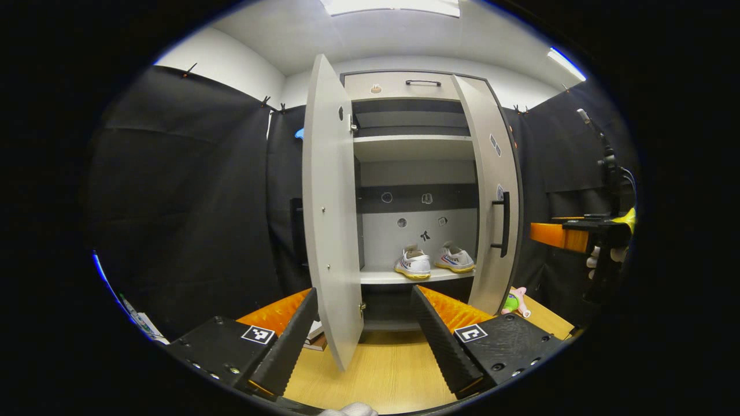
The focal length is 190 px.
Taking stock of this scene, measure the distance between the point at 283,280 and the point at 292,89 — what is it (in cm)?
191.8

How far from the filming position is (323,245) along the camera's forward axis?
0.834ft

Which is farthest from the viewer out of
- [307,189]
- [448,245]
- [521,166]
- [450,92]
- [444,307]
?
[521,166]

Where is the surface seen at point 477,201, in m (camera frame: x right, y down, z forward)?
(0.468, -0.044, 0.700)

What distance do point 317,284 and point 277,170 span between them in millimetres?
981

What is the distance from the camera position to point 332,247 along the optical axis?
29.1 cm

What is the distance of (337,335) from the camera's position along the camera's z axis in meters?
0.261

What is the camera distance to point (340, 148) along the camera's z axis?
35.5 centimetres

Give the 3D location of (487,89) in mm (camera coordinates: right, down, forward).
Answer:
(390, -452, 385)

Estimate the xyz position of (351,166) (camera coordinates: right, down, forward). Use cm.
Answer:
(-4.2, -12.5, 44.6)

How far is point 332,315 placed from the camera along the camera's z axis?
0.839ft

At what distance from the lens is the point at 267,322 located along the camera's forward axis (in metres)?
0.081

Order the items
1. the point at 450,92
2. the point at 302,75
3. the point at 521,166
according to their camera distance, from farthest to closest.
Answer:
1. the point at 302,75
2. the point at 521,166
3. the point at 450,92

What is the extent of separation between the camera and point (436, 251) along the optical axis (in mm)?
732

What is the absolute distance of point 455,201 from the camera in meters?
0.709

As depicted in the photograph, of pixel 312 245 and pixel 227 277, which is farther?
pixel 227 277

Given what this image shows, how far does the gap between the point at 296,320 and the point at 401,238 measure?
2.217ft

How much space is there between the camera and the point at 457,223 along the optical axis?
2.348ft

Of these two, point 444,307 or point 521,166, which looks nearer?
point 444,307

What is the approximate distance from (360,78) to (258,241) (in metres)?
0.981

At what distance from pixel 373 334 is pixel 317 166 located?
0.650 m

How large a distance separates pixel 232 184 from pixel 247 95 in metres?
0.605

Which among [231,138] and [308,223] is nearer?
[308,223]
